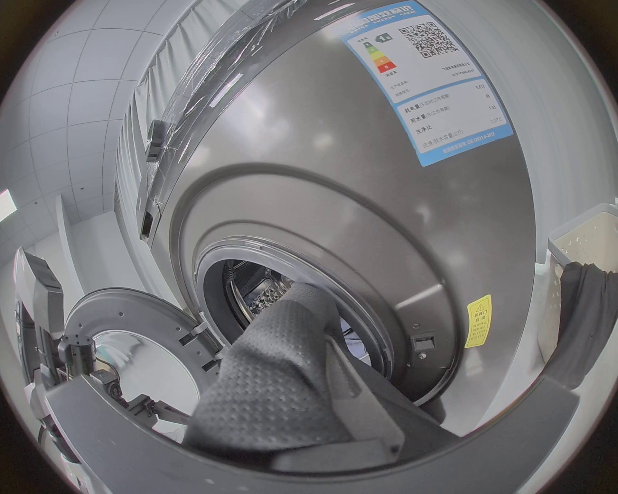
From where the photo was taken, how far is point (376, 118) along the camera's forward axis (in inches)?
2.82

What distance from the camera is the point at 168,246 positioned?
0.777 ft

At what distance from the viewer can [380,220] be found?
0.333ft

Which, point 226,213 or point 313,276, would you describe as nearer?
point 313,276

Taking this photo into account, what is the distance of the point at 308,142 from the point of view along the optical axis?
0.302ft

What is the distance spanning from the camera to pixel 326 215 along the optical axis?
11.6 centimetres

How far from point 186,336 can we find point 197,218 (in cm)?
25.8

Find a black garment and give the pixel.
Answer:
(583, 321)

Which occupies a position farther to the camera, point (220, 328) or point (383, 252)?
point (220, 328)

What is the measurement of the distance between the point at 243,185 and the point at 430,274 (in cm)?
16.4

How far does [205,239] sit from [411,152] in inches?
9.02

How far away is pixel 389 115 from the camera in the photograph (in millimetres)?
68

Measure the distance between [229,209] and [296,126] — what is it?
0.347 feet

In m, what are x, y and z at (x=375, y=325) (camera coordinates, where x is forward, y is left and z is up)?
(0.130, -0.056, -0.068)

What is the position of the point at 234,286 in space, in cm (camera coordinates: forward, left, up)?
(33.5, 16.1, -8.5)

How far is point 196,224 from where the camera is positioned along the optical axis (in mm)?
193

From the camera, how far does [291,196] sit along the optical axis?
122 mm

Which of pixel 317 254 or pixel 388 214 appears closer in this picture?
pixel 388 214
